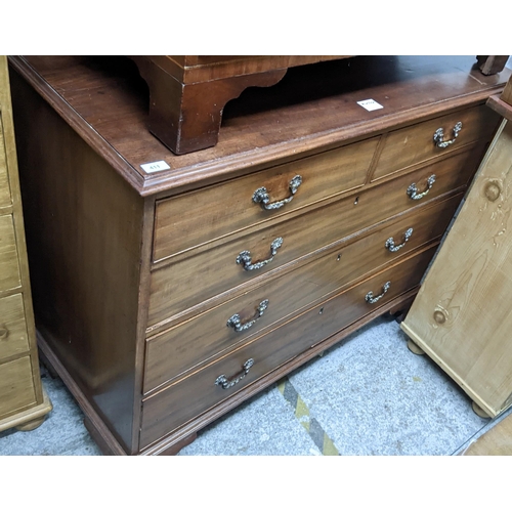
(1) What's the distance to the drawer front at 301,237 from the camera position (metres)? Return JSON.
Solution: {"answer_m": 1.83}
(2) Not the pixel distance, the real one: how far is the brass drawer handle at 278,204 from the surface at 26,95 (metres)? Return JSON.
Solution: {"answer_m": 0.55}
(3) In this photo, does the surface at 454,193 lie less than 4.3 m from the point the shot was taken from? Return JSON.
Solution: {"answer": true}
(4) What's the distance to the white price tag at 155,166 from the camera position (metres)? Return JSON.
Solution: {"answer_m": 1.45}
